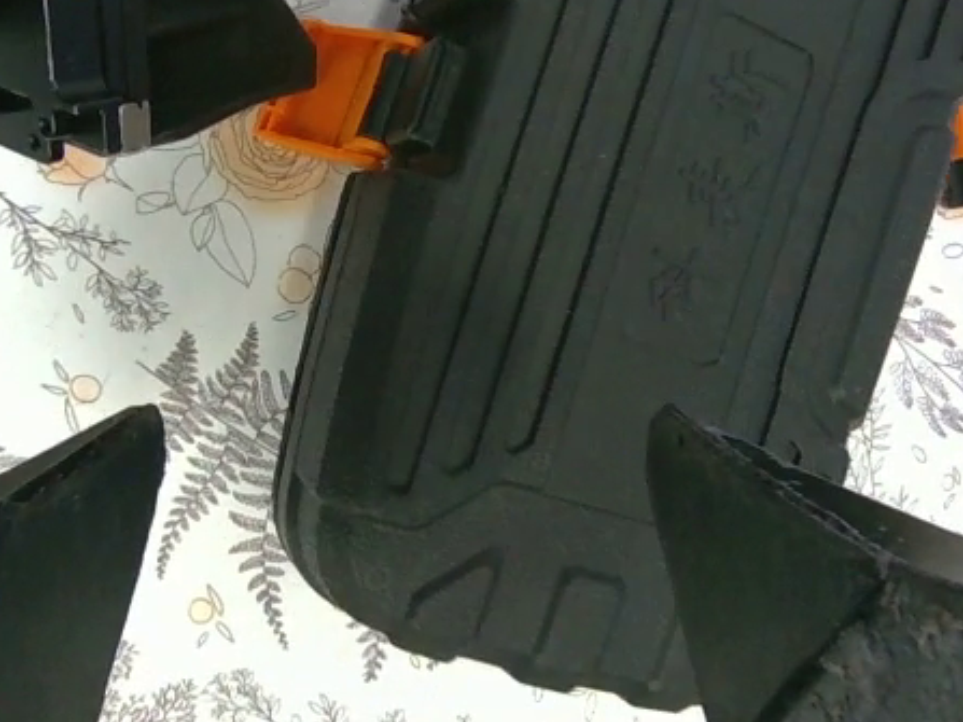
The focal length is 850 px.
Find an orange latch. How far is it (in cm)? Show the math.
Pixel: (319, 119)
Opposite edges: (316, 155), (357, 28)
Size in pixels = √((357 − 316)² + (155 − 28)²) = 133 px
Physical size ≈ 3.5 cm
Distance from the camera = focal length × physical size ÷ size in pixels = 850 × 3.5 ÷ 133 = 22.4 cm
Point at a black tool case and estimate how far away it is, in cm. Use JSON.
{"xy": [716, 5], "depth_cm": 18.9}
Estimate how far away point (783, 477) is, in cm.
10.6
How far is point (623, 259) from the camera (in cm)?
18.7
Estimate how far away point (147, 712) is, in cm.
24.5
